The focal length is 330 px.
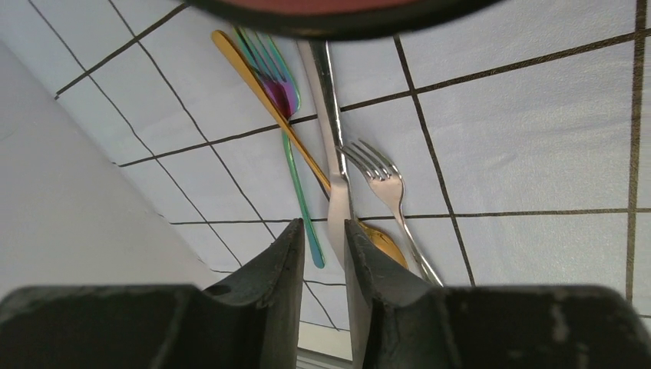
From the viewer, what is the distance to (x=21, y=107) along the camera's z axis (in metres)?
0.338

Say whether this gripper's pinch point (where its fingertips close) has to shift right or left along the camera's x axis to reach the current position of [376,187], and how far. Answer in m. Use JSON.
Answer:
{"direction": "right", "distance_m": 0.033}

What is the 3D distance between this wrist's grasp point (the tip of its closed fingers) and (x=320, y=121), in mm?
71

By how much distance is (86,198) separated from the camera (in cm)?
38.0

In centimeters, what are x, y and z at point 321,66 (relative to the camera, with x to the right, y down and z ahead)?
(-0.3, -6.2, 17.1)

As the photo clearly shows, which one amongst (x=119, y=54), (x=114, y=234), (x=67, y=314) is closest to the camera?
(x=67, y=314)

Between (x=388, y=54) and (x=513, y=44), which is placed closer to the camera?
(x=513, y=44)

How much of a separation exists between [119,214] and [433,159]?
1.289ft

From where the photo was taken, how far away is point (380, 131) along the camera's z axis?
0.603ft

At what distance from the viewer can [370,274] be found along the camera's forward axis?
3.27 inches

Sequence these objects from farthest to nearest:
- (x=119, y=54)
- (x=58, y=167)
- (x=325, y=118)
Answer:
(x=58, y=167) > (x=119, y=54) > (x=325, y=118)

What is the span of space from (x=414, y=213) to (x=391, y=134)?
0.059 metres

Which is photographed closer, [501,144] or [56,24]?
[501,144]

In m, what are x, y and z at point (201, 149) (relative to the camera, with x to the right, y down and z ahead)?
(-0.101, -0.029, 0.266)

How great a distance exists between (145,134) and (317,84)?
0.615 ft

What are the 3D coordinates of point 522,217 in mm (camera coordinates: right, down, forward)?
(108, 18, 181)

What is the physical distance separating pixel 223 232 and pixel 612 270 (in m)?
0.312

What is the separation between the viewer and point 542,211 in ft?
0.573

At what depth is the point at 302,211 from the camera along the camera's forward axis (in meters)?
0.261

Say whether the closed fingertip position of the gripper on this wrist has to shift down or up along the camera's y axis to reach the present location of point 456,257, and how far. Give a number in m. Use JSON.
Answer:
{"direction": "down", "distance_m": 0.031}

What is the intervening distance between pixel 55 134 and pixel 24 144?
0.094 feet

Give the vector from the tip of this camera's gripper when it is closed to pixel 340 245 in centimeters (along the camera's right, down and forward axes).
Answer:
(1.2, 3.0, 11.3)

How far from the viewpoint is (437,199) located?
198 mm

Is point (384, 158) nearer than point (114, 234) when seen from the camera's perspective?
Yes

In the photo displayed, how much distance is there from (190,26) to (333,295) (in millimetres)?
261

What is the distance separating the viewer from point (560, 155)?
0.151m

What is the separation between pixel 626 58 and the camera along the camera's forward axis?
0.119 meters
